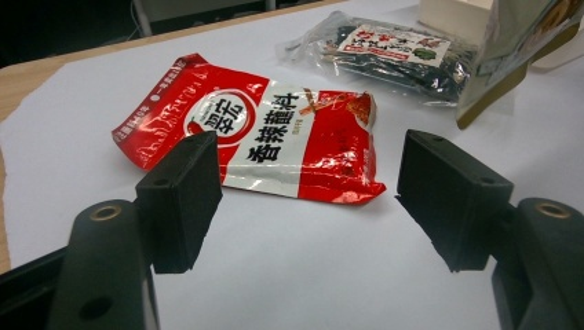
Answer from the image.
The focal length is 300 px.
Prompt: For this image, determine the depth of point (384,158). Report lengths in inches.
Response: 10

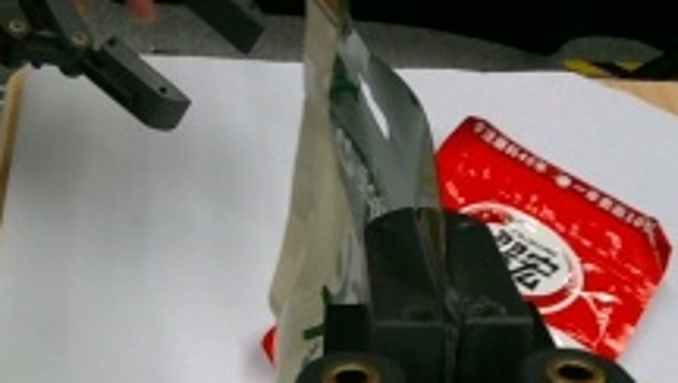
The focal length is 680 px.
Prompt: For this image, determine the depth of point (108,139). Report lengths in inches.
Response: 16

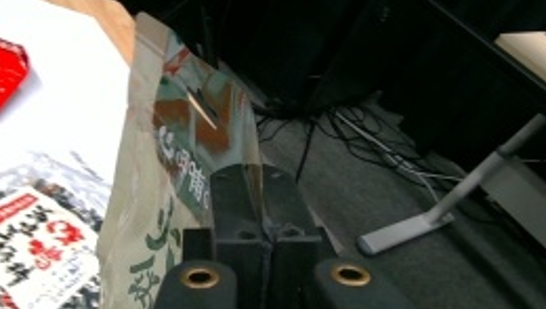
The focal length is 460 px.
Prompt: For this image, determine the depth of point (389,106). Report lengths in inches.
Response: 90

